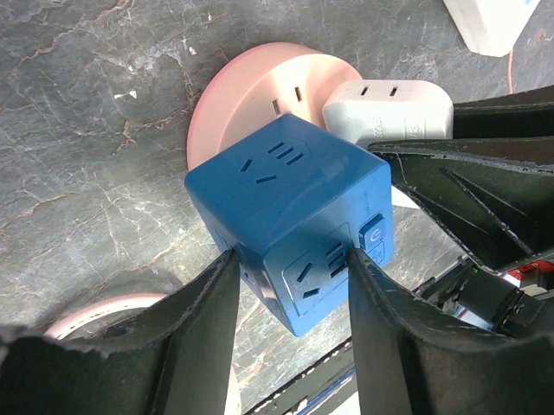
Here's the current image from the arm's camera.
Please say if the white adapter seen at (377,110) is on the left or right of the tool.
right
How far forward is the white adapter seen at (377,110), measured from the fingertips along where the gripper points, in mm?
48
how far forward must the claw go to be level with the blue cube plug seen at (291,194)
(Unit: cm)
0.5
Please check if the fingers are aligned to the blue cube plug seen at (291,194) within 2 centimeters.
no
